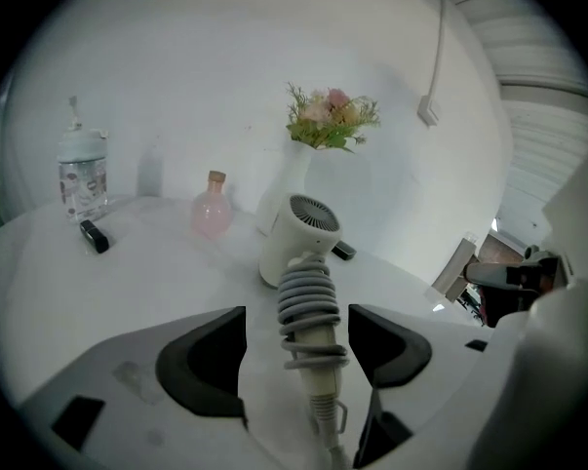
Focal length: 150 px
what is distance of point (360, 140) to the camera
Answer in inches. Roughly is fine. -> 10
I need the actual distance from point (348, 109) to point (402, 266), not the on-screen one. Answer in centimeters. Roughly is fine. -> 75
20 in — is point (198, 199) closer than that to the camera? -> Yep
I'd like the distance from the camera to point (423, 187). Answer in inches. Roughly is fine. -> 19
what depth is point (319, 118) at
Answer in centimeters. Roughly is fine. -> 20
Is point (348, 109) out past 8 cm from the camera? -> Yep
